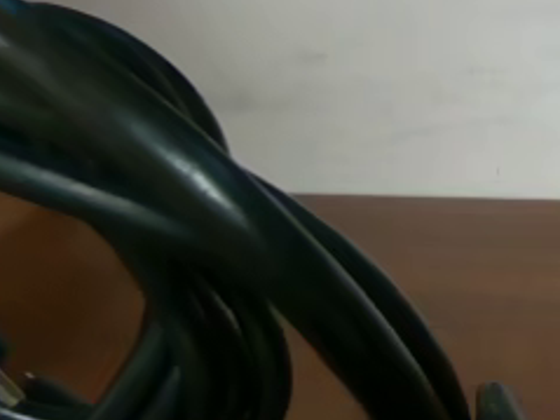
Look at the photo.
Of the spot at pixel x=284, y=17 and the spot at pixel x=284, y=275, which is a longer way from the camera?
the spot at pixel x=284, y=17
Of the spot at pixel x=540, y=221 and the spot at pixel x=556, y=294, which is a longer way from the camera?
the spot at pixel x=540, y=221
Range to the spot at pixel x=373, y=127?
about 813 millimeters
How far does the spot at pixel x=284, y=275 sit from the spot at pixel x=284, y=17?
about 745 millimeters
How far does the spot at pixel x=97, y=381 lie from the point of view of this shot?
about 755 millimeters
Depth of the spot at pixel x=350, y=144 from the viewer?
about 847 millimeters
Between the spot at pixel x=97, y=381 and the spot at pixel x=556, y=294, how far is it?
about 420 millimeters
